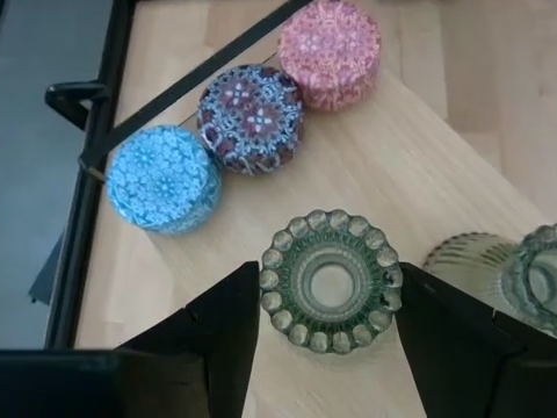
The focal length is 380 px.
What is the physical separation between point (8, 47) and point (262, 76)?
2033mm

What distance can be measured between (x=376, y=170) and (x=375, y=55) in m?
0.067

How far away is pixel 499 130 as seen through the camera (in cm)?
37.8

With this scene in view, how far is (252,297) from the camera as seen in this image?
0.088m

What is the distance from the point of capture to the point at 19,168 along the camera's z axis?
1.517 meters

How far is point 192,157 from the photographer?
0.704ft

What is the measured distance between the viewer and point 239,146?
211 millimetres

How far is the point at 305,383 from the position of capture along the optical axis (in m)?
0.207

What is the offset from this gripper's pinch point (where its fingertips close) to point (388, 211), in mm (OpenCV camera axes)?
(53, -18, 117)

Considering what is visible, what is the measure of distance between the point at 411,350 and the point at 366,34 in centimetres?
18.8

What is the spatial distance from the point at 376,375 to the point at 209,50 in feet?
1.350

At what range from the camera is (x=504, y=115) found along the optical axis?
0.381 metres

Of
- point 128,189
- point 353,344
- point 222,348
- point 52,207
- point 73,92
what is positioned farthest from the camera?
point 52,207

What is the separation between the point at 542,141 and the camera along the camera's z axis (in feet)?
1.205

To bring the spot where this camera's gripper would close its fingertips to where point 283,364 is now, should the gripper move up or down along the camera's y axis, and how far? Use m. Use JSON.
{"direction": "down", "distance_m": 0.068}

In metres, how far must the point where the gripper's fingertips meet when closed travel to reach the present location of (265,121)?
0.126

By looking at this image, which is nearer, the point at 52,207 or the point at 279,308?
the point at 279,308

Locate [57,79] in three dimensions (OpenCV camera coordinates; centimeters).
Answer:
(-93.9, -55.0, 162.3)

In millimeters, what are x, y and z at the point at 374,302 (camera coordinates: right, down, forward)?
(26, 25, 99)

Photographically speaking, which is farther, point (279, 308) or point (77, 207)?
point (77, 207)

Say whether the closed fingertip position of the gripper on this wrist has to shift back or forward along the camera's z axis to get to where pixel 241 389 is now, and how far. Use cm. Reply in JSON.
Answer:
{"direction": "back", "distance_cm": 2.6}

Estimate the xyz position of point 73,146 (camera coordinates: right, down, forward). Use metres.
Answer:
(-0.809, -0.245, 1.507)

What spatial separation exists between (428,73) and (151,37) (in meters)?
0.343

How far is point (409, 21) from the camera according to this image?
43.2cm

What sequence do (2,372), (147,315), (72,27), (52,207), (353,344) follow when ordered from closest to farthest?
(2,372) < (353,344) < (147,315) < (52,207) < (72,27)

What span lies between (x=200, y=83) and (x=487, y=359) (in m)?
0.220

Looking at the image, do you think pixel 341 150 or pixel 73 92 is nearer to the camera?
pixel 341 150
